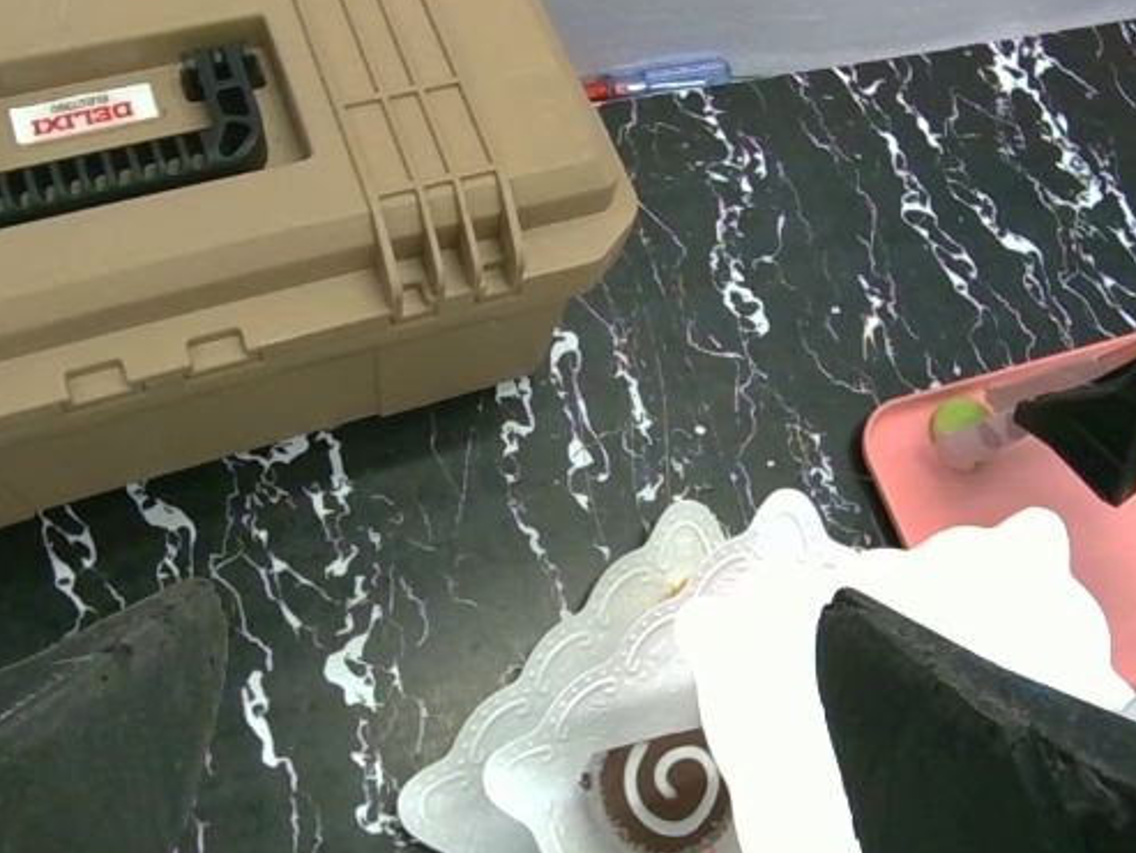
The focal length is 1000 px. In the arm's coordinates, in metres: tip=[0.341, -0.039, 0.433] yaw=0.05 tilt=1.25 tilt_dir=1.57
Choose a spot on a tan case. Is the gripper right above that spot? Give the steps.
Tan case: at (35, 376)
Where the gripper would land: (418, 785)
Gap right in the image: about -0.163 m
Gap up in the image: about 0.141 m
Image right, in the arm's axes = (cos(yaw), sin(yaw)) = (cos(0.05), sin(0.05)) = (0.999, 0.050)
Image up, in the arm's axes = (-sin(yaw), cos(yaw)) = (-0.050, 0.999)
Move = gap right * image right + gap up * image up = -0.163 * (0.999, 0.050) + 0.141 * (-0.050, 0.999) = (-0.170, 0.133) m
Goal = tip + move = (0.341, -0.039) + (-0.170, 0.133) = (0.171, 0.094) m
Length of the move = sqrt((-0.170)^2 + 0.133^2) = 0.216 m
Lined up (within 0.02 m)? 0.216 >= 0.02, so no
